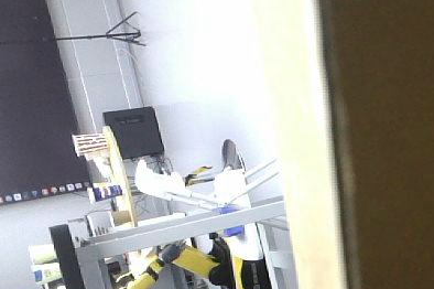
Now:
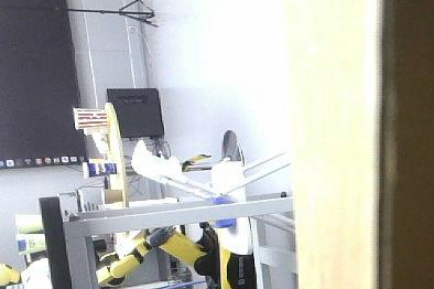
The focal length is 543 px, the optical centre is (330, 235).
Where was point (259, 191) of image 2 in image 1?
[263, 196]
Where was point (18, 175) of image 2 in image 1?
[26, 208]
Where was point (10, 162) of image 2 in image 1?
[17, 196]
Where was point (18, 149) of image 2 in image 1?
[23, 182]
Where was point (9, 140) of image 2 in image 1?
[14, 174]
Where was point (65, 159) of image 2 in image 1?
[70, 186]
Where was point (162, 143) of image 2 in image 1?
[163, 160]
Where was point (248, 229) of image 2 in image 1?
[256, 235]
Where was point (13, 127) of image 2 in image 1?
[17, 161]
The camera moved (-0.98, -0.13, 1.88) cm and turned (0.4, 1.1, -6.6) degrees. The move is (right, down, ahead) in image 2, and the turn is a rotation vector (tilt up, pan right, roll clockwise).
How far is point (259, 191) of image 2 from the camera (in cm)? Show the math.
In image 1: (263, 196)
Lens distortion: small
Corrected for the turn = (263, 196) rotated by (-0.4, -1.1, 6.6) degrees = (257, 192)
Parallax in x = 257 − 259 = -2 px, too small to triangulate
Estimated depth ≈ 282.5 cm
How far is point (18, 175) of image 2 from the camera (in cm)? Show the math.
In image 1: (26, 208)
Lens distortion: small
Corrected for the turn = (26, 208) rotated by (-0.4, -1.1, 6.6) degrees = (17, 176)
Parallax in x = 17 − 18 = -1 px, too small to triangulate
Estimated depth ≈ 423.2 cm
